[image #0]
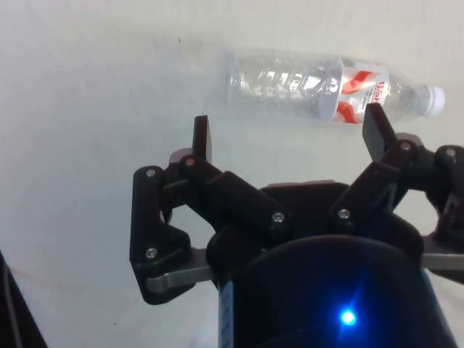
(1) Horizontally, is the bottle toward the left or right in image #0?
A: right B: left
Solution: A
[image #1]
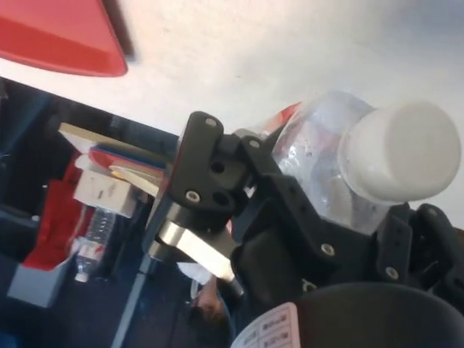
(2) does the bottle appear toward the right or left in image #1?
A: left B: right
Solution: A
